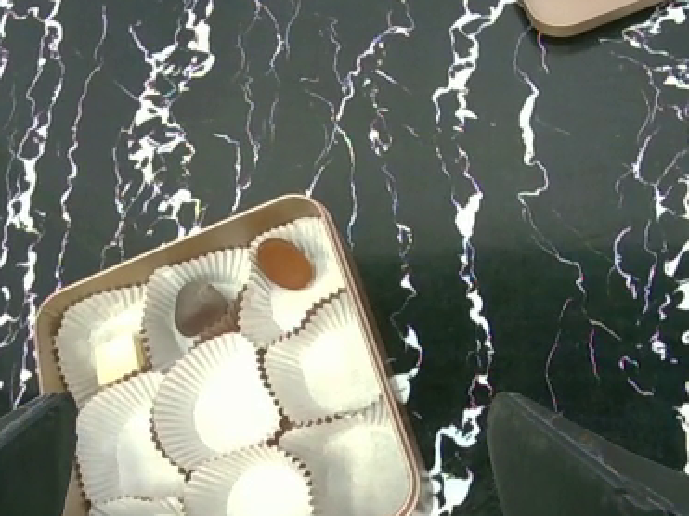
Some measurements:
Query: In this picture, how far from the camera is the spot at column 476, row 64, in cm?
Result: 47.4 centimeters.
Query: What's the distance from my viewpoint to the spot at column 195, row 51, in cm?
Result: 54.0 centimeters.
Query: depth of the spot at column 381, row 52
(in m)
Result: 0.496 meters.
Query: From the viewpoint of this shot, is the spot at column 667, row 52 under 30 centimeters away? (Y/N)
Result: N.
